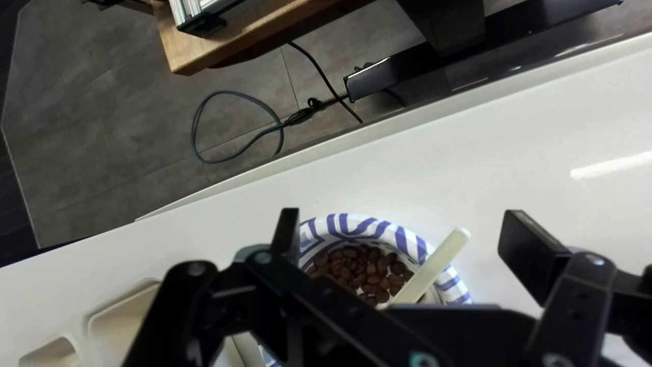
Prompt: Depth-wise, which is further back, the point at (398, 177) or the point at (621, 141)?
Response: point at (398, 177)

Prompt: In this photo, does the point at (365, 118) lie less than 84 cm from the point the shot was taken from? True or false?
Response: False.

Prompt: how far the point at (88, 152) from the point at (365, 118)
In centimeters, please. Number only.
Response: 140

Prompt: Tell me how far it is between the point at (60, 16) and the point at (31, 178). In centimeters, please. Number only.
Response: 88

